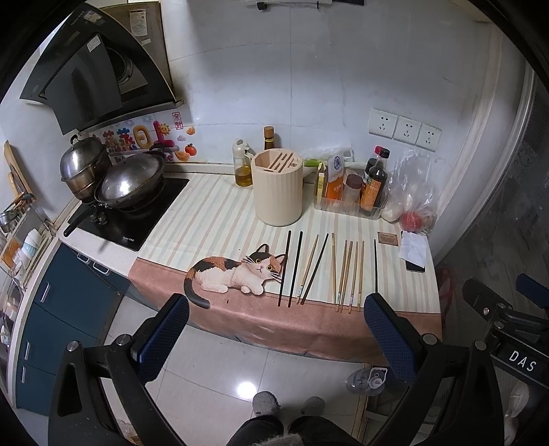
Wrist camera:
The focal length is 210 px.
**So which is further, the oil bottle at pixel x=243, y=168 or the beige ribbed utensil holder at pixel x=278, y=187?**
The oil bottle, it's more distant.

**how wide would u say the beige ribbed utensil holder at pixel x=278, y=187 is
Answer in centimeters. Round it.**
About 14cm across.

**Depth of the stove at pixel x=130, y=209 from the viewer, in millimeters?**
That's 668mm.

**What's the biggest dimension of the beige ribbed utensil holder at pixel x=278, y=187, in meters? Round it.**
Roughly 0.24m at its longest.

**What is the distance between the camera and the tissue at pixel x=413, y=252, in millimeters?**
About 575mm.

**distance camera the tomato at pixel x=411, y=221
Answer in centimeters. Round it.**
60cm or so.

